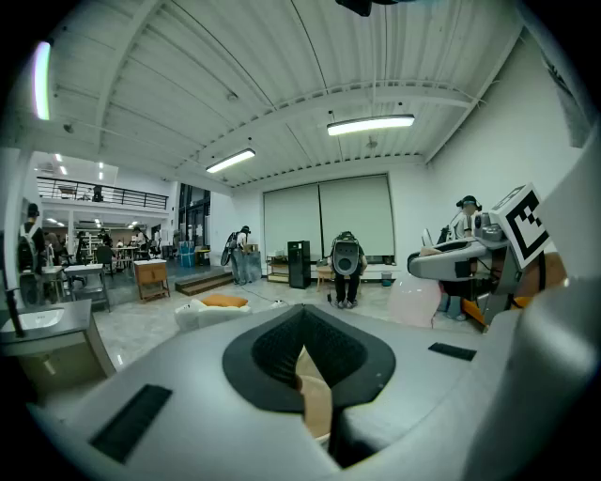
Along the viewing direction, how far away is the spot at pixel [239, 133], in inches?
That's 77.6 inches.
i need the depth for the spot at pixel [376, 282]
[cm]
302.3 centimeters, roughly.
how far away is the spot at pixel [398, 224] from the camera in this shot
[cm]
The camera is 286.8 centimeters from the spot at pixel [398, 224].
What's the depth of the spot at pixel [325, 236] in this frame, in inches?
144.0 inches, roughly.
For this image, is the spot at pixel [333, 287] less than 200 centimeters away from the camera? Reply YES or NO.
NO
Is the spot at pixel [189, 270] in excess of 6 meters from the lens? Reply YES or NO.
NO
